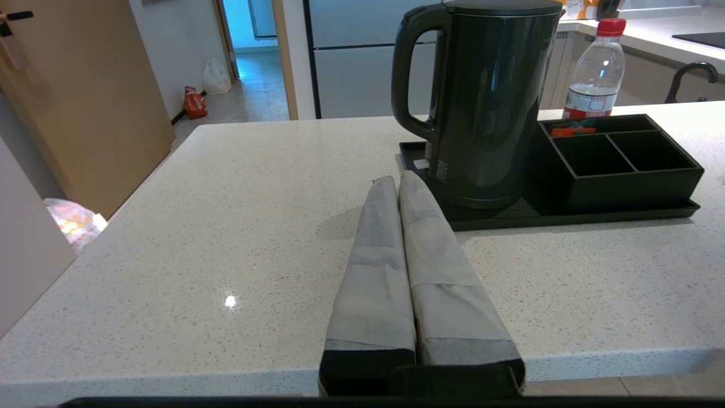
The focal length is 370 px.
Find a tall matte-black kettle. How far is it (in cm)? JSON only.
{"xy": [497, 33], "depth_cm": 38.7}
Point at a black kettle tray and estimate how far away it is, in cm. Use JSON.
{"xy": [529, 213], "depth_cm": 50.0}
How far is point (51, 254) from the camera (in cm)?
159.5
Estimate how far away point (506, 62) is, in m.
0.403
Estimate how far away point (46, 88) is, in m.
1.711
